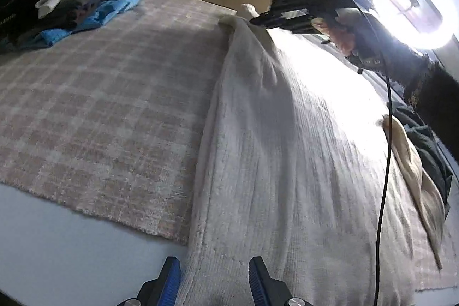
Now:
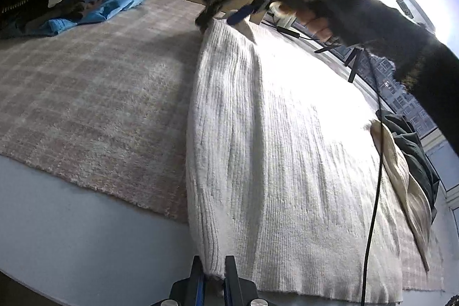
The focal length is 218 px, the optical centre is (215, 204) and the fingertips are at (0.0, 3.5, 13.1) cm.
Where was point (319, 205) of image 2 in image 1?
[333, 216]
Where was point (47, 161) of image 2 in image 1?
[50, 189]
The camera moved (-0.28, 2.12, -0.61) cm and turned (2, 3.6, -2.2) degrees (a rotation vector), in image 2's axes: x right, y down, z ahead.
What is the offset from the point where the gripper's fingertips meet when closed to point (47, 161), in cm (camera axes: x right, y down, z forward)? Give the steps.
In image 1: (50, 189)
Lens distortion: too large to triangulate
Estimated depth ≈ 13.3 cm
Right of the camera ≈ -13.5 cm
Down from the camera ≈ -3.4 cm
Offset = (right, down, depth) - fingertips = (-13.5, -3.4, 13.3) - (0.0, 3.5, 13.1) = (-13.5, -6.9, 0.2) cm
Between the fingers? no
